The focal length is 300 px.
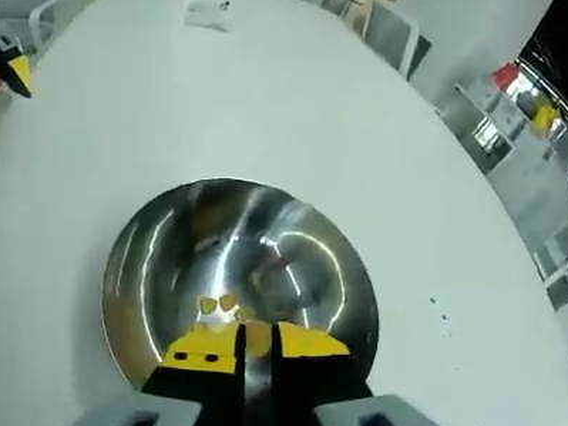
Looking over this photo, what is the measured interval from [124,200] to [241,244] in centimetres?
14.0

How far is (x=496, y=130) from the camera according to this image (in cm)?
198.2

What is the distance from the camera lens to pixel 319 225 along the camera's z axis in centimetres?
25.0

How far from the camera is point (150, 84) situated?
407 mm

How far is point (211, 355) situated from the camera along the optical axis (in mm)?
87

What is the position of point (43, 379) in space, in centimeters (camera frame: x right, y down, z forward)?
(-18.1, 13.9, 15.0)

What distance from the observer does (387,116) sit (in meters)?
0.734

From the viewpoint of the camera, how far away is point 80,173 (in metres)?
0.270

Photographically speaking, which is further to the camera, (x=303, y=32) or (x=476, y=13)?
(x=476, y=13)

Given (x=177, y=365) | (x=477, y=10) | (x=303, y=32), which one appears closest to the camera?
(x=177, y=365)

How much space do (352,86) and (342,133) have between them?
28.9 centimetres

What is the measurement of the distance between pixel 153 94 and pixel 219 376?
1.413 ft

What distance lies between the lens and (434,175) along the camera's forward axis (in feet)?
2.093

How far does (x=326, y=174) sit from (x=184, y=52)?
37.3cm

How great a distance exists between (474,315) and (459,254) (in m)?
0.125

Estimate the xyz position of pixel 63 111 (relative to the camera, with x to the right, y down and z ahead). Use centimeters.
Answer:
(-29.0, -12.7, 30.1)

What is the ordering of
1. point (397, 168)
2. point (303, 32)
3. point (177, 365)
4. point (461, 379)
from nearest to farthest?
point (177, 365) < point (461, 379) < point (397, 168) < point (303, 32)

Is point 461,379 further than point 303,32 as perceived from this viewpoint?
No

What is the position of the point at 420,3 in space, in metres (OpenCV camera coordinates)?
(1.486, -2.109, 2.324)

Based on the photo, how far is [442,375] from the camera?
31.3 centimetres

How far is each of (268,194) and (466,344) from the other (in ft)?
1.251

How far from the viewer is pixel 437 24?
2.215m

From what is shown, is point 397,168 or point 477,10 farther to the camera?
point 477,10
